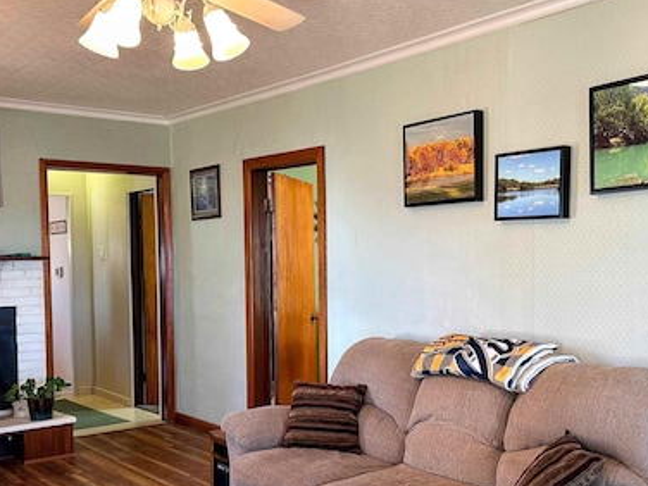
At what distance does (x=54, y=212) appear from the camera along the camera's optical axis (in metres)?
7.73

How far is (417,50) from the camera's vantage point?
4.09 m

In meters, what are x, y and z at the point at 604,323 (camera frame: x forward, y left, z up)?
(3.13, -1.22, -0.35)

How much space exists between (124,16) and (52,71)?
8.63 feet

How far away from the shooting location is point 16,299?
561 cm

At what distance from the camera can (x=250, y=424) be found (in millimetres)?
3646

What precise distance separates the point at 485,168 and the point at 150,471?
9.74 feet

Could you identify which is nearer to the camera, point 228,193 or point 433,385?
point 433,385

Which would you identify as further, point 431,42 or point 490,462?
point 431,42

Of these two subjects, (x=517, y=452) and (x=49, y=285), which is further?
(x=49, y=285)

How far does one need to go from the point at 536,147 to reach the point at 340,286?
1.72m

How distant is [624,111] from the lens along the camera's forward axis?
9.93 feet

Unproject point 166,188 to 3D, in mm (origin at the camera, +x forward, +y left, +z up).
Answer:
(6407, 1317, 449)

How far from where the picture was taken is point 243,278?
5.57 m

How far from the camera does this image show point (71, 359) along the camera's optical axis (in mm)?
7684

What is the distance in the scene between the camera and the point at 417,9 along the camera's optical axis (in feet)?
11.5

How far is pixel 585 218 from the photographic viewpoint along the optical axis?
323 cm

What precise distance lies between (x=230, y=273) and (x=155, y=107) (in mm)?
1402

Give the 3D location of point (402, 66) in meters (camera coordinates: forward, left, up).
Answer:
(4.22, -0.45, 0.99)

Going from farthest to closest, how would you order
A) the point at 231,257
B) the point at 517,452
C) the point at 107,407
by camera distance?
the point at 107,407 > the point at 231,257 > the point at 517,452

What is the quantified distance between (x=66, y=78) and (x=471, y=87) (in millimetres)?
2622

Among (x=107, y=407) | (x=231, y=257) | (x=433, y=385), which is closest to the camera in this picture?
(x=433, y=385)

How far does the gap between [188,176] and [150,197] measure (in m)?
0.86
